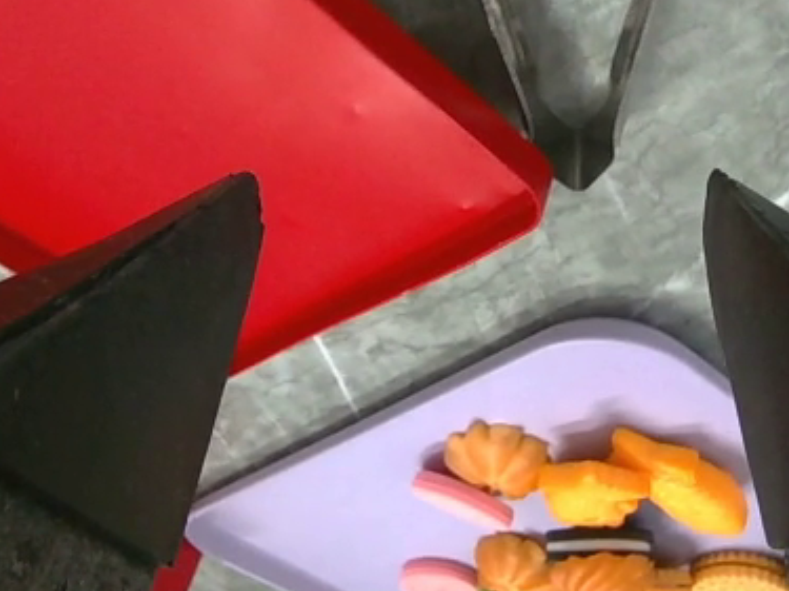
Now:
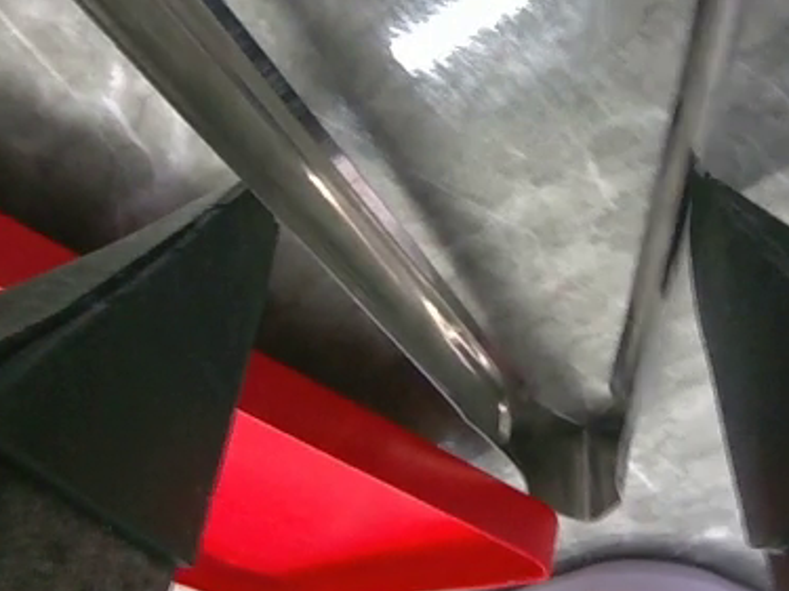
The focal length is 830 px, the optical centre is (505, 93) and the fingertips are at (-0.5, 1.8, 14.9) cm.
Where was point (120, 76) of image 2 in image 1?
out of view
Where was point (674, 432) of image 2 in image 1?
[657, 138]
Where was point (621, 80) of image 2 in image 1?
out of view
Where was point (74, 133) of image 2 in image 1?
out of view
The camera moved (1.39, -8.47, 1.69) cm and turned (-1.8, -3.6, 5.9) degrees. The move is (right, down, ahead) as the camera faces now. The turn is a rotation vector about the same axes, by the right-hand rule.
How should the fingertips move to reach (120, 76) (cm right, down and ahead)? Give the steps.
Same point in image 1: out of view, so can't triangulate
Depth by eye ≈ 14.8 cm
Right of the camera = (x - centre x) * depth / focal length = (120 - 505) * 14.8 / 830 = -6.9 cm
Down from the camera = (y - centre y) * depth / focal length = (76 - 93) * 14.8 / 830 = -0.3 cm
Offset = (right, down, depth) - fingertips = (-6.9, -0.3, 14.8) - (-0.5, 1.8, 14.9) = (-6.4, -2.1, -0.1) cm
Between the fingers? no
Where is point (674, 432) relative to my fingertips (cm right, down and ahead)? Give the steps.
Same point in image 1: (657, 138)
Lens distortion: small
Without the rotation = (657, 138) rotated by (1.8, 3.6, -5.9) degrees = (714, 94)
Parallax in y = 94 - 432 = -338 px
Pixels from centre = 94 - 93 = 1 px
Depth = (focal length * move down - pixels from centre * move ahead) / parallax = (830 * (-8.47) - 1 * 1.69) / (-338) = (-7030.1 - 1.69) / (-338) = -7031.79 / (-338) = 20.8 cm
Right of the camera = (x - centre x) * depth / focal length = (674 - 505) * 20.8 / 830 = 4.2 cm
Down from the camera = (y - centre y) * depth / focal length = (432 - 93) * 20.8 / 830 = 8.5 cm
Offset = (right, down, depth) - fingertips = (4.2, 8.5, 20.8) - (-0.5, 1.8, 14.9) = (4.7, 6.7, 5.9) cm
Between the fingers? no
